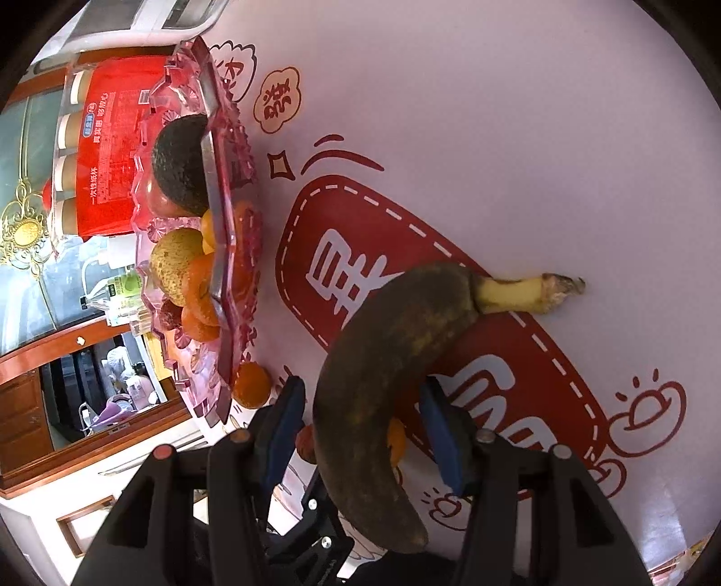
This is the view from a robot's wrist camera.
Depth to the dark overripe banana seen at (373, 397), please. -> About 0.093m
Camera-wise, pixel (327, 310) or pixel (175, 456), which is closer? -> Pixel (175, 456)
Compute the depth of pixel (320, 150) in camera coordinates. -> About 0.127m
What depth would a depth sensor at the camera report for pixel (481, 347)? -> About 0.105m
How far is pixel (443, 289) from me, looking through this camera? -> About 0.089m
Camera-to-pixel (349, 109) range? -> About 0.110m
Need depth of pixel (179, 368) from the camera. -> About 0.212m
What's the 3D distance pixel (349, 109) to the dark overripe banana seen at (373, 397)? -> About 0.131m
